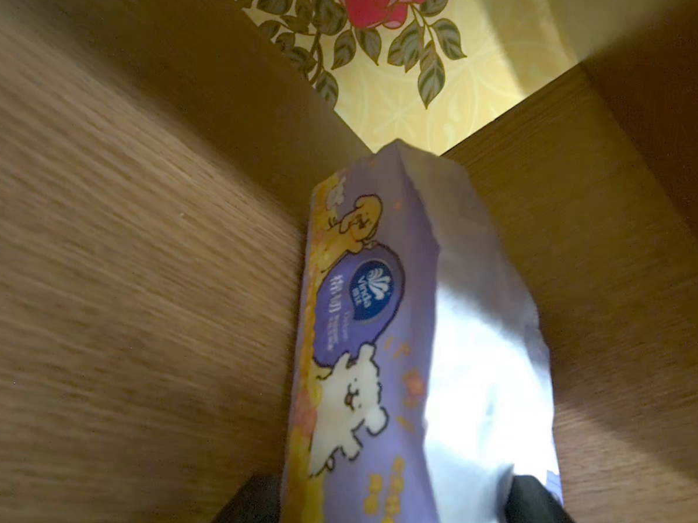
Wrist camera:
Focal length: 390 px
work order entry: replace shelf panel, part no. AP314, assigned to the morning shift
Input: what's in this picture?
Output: a purple vinda pack with cartoon dogs on it sits between brown wood-grain surfaces, with floral-patterned yellow material showing at the top.
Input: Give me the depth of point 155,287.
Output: Approximately 4.6 inches
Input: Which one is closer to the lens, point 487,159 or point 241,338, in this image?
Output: Point 241,338
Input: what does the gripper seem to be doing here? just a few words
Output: gripping or moving a soft pack
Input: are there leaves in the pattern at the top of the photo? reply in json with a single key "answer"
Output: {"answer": "yes"}
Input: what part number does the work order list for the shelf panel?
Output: the part number listed is AP314.
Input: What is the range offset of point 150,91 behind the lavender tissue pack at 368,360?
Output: Approximately 1.7 inches
